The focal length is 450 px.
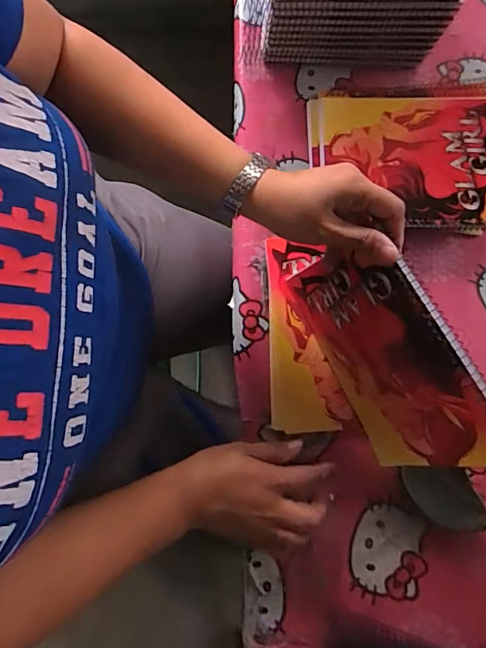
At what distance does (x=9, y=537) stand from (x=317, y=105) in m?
0.479

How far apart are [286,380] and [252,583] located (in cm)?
18.9

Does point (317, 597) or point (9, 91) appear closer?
point (9, 91)

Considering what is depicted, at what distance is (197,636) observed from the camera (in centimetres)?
123.3

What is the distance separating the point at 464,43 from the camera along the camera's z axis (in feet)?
1.761

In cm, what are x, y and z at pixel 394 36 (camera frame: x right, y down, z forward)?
(17.3, -32.8, 47.5)

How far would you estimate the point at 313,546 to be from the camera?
0.487 m

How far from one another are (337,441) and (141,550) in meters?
0.214

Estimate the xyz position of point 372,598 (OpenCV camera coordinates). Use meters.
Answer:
(0.117, 0.246, 0.494)

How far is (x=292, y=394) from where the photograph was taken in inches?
19.16

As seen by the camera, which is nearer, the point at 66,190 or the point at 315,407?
the point at 66,190

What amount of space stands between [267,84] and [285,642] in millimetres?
582

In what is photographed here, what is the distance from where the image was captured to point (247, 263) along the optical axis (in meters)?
0.504

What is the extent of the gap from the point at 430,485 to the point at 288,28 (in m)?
0.495

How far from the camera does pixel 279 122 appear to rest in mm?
513

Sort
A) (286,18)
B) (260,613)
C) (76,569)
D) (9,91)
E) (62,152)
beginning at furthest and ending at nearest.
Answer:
1. (260,613)
2. (286,18)
3. (76,569)
4. (62,152)
5. (9,91)

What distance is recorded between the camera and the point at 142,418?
0.503 metres

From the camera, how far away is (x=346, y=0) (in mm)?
417

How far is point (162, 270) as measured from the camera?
1.755ft

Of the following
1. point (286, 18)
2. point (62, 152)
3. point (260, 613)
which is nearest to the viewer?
point (62, 152)

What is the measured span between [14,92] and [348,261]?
288 mm

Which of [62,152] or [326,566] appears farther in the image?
[326,566]

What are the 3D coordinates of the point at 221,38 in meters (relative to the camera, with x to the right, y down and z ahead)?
(-0.052, -0.748, 1.056)
